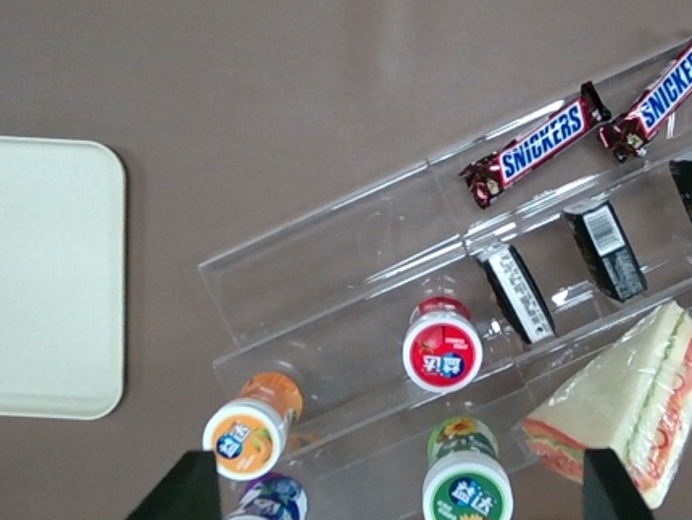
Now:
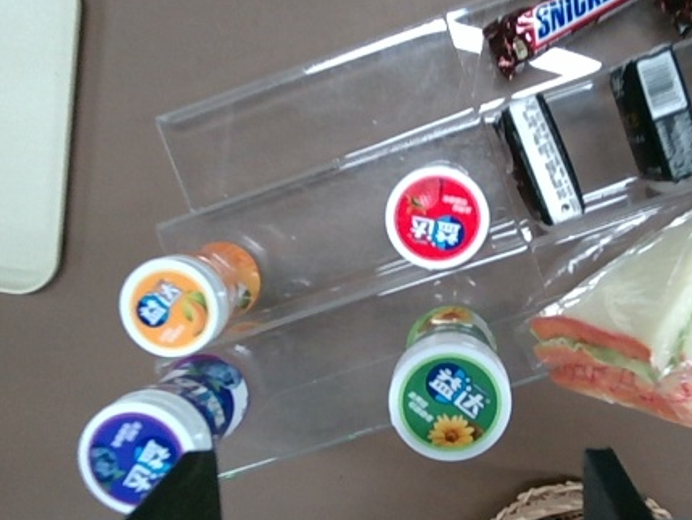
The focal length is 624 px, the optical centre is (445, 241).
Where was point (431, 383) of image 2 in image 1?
[453, 493]
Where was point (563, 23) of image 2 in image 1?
[525, 164]
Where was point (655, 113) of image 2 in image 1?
[601, 252]
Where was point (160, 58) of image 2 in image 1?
[194, 213]
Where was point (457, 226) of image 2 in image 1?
[458, 360]
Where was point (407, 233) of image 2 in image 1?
[420, 368]
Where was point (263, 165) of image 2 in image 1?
[289, 292]
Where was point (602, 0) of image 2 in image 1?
[554, 143]
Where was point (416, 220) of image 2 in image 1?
[427, 358]
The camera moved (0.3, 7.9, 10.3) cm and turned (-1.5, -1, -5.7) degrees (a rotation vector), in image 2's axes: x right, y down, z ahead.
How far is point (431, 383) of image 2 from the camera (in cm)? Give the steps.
Same point in image 1: (453, 493)
Lens distortion: small
Corrected for the turn = (453, 493) rotated by (1.5, 1, 5.7) degrees = (440, 474)
Parallax in y = 474 - 383 = 91 px
Pixels from centre = 474 - 241 = 233 px
Depth = (focal length × move down - pixels from centre × move ahead) / parallax = (624 × 7.9 - 233 × 10.3) / 91 = (4929.6 - 2399.9) / 91 = 2529.7 / 91 = 27.8 cm
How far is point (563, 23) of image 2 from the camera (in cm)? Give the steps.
Same point in image 1: (525, 164)
Lens distortion: small
Corrected for the turn = (525, 164) rotated by (1.5, 1, 5.7) degrees = (544, 156)
Parallax in y = 156 - 23 = 133 px
Pixels from centre = 156 - 241 = -85 px
Depth = (focal length × move down - pixels from centre × move ahead) / parallax = (624 × 7.9 - (-85) × 10.3) / 133 = (4929.6 - (-875.5)) / 133 = 5805.1 / 133 = 43.6 cm
